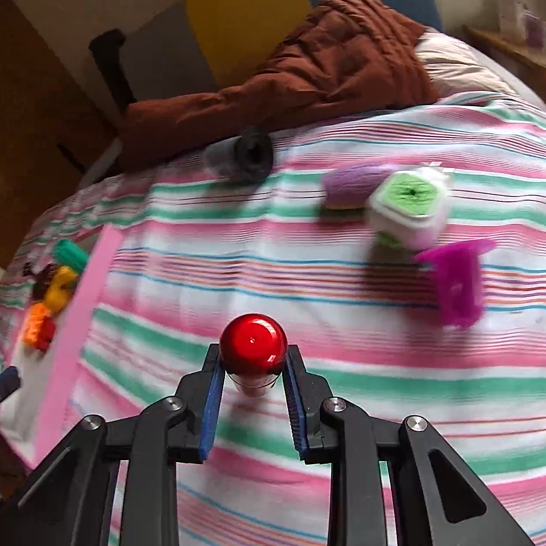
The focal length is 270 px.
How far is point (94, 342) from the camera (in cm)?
23.7
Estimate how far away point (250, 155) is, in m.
0.247
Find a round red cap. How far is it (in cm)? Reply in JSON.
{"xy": [252, 343], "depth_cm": 10.6}
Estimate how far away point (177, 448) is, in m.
0.064
